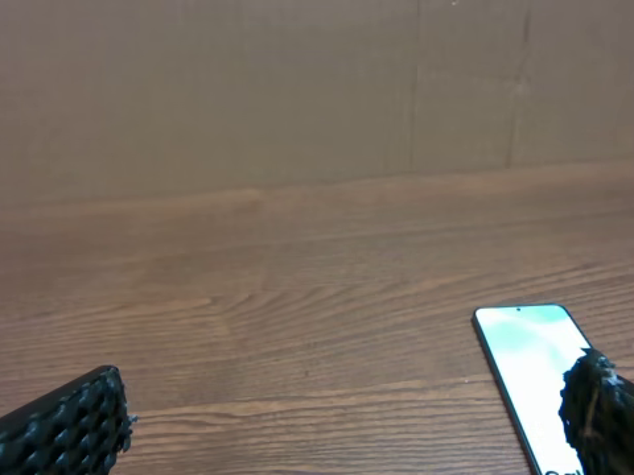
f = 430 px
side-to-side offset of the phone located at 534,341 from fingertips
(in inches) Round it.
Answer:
Right: 6 inches.
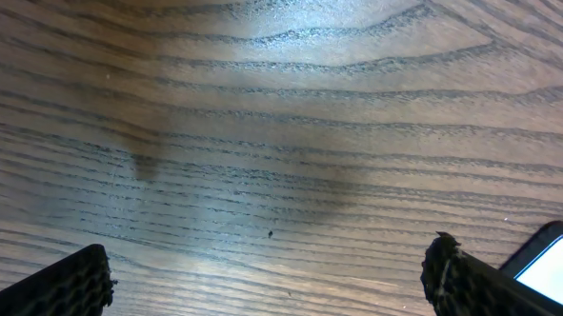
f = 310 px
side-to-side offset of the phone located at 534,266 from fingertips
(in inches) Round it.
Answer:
Right: 6 inches.
